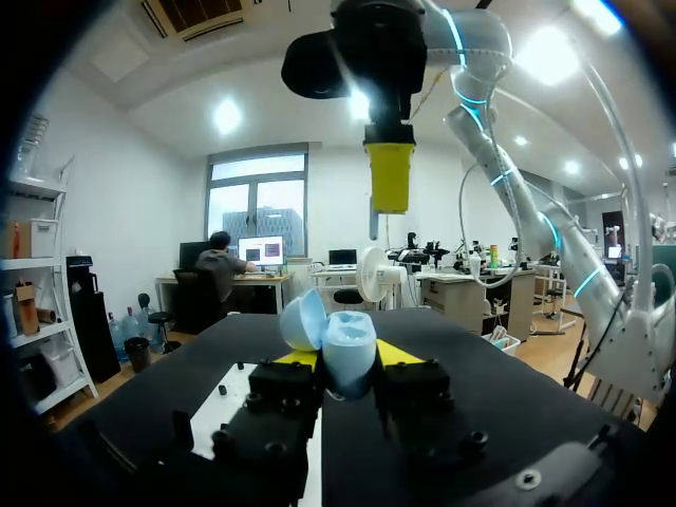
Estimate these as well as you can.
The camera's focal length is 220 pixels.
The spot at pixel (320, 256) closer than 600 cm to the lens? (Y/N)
Y.
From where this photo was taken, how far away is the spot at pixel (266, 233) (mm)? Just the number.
2912
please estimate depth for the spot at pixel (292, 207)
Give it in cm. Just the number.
292
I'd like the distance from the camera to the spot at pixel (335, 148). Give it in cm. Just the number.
282
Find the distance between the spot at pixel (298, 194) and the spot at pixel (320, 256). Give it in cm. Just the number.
91
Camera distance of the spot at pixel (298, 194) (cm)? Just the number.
292
